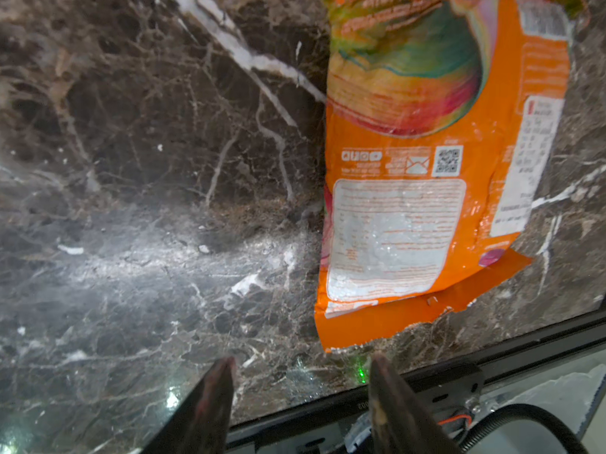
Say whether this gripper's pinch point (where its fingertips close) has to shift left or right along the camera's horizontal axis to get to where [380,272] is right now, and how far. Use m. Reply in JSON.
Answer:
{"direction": "right", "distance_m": 0.040}

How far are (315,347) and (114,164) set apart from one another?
0.153 m

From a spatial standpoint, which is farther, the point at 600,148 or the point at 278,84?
the point at 600,148

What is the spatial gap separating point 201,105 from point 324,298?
0.105 m

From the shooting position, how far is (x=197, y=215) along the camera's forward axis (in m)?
0.124

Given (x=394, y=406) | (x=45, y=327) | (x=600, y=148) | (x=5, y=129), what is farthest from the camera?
(x=600, y=148)

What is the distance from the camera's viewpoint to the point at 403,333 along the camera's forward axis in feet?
0.635

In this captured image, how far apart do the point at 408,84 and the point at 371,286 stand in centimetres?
8.7

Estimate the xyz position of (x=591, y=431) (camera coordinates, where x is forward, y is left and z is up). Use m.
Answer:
(0.337, -0.377, -0.250)

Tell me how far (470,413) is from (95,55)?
0.357 meters

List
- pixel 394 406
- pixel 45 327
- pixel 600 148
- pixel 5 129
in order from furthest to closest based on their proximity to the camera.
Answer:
1. pixel 600 148
2. pixel 45 327
3. pixel 5 129
4. pixel 394 406

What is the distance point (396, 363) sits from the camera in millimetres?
204

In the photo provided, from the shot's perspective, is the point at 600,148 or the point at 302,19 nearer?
the point at 302,19

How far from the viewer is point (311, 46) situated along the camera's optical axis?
112 millimetres

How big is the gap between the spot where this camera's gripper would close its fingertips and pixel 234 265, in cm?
6.4

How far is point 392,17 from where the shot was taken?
96 mm

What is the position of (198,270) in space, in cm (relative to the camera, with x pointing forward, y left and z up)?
(13.5, 5.6, -2.2)

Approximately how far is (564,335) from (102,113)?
1.293ft

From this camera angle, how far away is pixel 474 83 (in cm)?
9.8

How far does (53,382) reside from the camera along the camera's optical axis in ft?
0.452

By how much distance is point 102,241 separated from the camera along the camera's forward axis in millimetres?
118

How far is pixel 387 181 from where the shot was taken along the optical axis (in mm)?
109

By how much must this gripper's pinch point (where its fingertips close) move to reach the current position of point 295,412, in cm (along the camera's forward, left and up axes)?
(9.8, 0.4, -8.2)

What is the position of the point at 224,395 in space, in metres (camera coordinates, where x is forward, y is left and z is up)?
(0.086, 0.026, -0.053)

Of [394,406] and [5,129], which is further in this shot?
[5,129]

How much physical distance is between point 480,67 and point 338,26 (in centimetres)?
5.6

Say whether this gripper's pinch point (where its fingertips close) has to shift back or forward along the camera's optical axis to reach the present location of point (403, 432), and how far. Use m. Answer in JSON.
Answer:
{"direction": "back", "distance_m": 0.030}
